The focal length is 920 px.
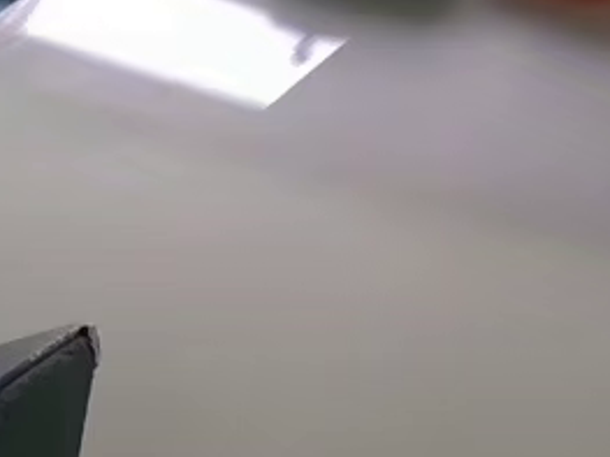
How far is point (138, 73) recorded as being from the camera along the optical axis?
1.039 feet

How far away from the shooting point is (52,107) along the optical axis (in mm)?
297

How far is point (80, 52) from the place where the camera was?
0.33 meters

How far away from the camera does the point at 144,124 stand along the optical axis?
0.950 feet

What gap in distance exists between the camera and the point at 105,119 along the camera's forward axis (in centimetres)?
29.2

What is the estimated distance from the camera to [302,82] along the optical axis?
0.31m
